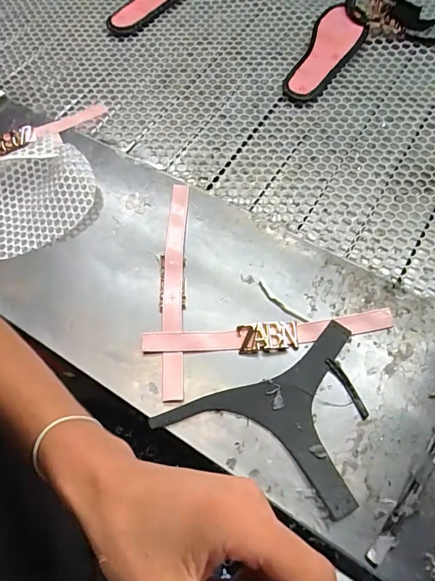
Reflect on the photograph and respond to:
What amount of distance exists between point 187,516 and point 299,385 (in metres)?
0.232

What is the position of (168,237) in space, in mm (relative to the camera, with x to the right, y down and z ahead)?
(-56, -61, 478)

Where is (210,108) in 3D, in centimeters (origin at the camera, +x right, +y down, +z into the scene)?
(-1.0, -26.4, 60.1)

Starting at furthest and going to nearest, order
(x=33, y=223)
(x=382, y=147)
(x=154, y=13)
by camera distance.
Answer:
(x=154, y=13) → (x=382, y=147) → (x=33, y=223)

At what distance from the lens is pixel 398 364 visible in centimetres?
40.4

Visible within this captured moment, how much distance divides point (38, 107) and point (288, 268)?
44.2cm

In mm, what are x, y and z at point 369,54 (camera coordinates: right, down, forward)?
(233, -362, 631)

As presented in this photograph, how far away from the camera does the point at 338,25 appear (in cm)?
64.5

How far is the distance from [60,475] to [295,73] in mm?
591

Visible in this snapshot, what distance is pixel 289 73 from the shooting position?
2.003 feet

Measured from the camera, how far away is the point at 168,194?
0.498 meters

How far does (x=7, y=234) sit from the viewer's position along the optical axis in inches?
19.45

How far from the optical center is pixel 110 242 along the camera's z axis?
488 mm

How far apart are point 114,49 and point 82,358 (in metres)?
0.519

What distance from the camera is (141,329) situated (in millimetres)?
435

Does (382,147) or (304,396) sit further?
(382,147)

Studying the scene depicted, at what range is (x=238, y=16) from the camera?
693 mm

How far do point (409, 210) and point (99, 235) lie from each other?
37.9 cm

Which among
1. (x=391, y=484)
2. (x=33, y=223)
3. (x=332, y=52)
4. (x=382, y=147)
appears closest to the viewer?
(x=391, y=484)

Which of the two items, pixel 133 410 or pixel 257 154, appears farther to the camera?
pixel 257 154

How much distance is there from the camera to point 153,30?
2.255ft

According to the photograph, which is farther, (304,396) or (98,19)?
(98,19)

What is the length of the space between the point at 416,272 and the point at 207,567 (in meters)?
0.398
